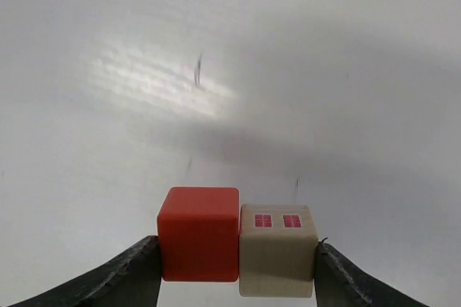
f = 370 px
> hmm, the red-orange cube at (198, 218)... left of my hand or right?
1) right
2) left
2
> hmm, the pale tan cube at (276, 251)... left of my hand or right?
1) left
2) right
2
